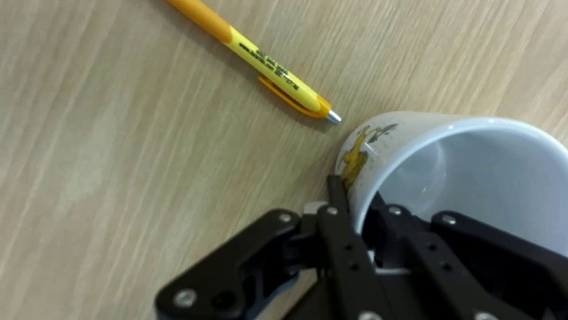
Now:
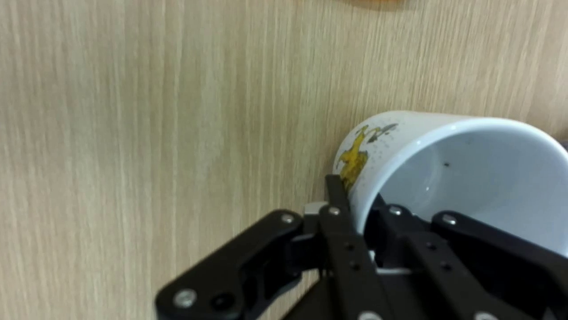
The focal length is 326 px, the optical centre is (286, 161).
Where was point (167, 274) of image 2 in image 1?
out of view
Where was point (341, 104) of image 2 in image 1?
[238, 186]
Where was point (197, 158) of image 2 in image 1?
[64, 190]
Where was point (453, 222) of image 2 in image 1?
on the gripper
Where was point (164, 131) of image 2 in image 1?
[36, 150]
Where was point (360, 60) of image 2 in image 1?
[269, 152]
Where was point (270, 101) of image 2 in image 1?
[167, 159]
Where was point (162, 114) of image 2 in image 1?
[40, 131]
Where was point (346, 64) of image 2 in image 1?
[255, 151]
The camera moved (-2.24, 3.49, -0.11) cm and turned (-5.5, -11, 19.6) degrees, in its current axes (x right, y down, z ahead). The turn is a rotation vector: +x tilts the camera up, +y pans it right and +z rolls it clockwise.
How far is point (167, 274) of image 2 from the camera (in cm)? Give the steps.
Same point in image 1: out of view, so can't triangulate
Depth by eye ≈ 23.2 cm
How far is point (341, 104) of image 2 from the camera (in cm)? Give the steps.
Same point in image 1: (238, 186)
Lens distortion: small
Corrected for the turn = (238, 186) rotated by (5.5, 11, -19.6) degrees = (306, 159)
Disparity in y = 159 - 104 = 55 px
Pixels from centre = 159 - 161 = -2 px
Depth = (focal length × move down - pixels from centre × move ahead) / disparity = (326 × 3.49 - (-2) × (-0.11)) / 55 = (1137.74 - 0.22) / 55 = 1137.52 / 55 = 20.7 cm
